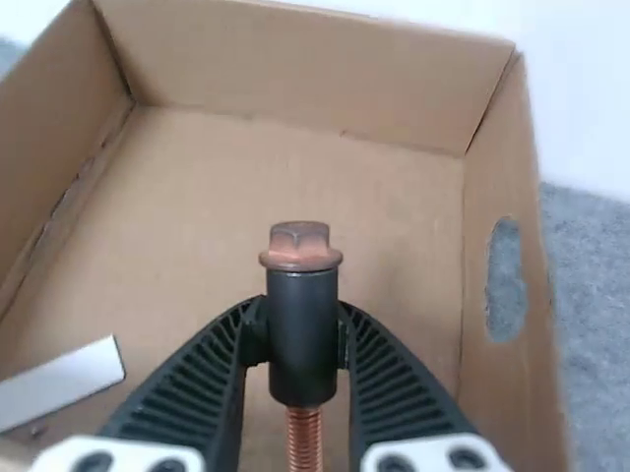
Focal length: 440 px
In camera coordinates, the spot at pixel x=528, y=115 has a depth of 16.9 cm.
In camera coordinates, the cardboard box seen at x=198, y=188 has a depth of 21.8 cm.
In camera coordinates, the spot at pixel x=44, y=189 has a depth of 20.1 cm.
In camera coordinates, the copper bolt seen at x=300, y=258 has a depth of 10.9 cm.
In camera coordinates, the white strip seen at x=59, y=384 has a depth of 16.5 cm.
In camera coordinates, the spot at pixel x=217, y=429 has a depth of 8.2 cm.
